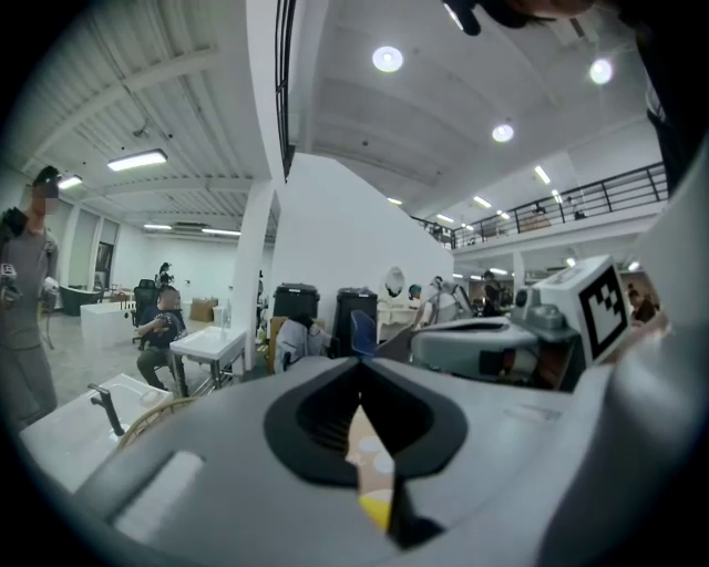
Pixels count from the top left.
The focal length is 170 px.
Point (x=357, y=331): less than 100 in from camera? yes
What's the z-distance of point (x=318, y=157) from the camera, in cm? about 286.6 cm
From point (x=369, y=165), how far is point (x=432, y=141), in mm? about 2403 mm
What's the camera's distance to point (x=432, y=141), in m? about 4.048 m
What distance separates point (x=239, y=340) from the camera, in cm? about 142.4 cm
